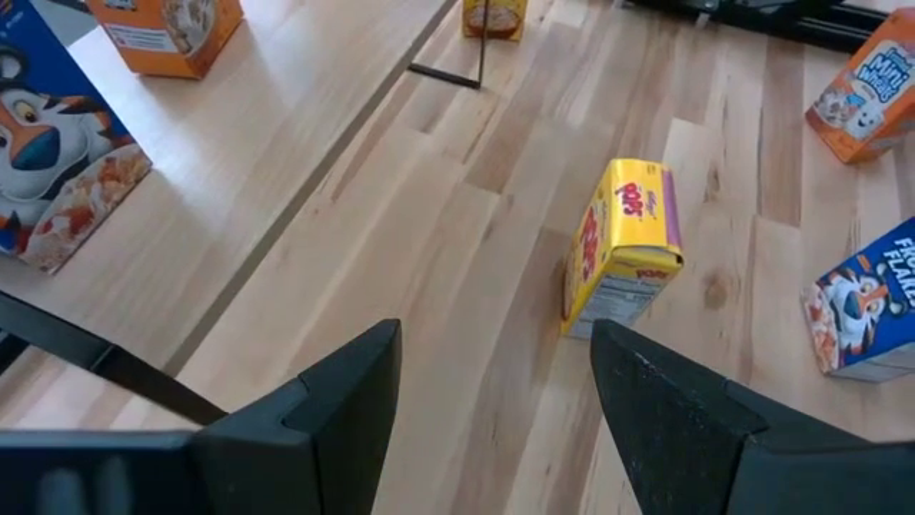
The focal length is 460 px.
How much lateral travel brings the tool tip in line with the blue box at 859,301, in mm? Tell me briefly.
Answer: About 270 millimeters to the right.
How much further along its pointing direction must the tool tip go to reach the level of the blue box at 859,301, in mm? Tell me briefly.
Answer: Around 198 millimeters to go.
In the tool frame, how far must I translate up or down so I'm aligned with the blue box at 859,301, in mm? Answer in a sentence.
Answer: Move 81 millimeters down.
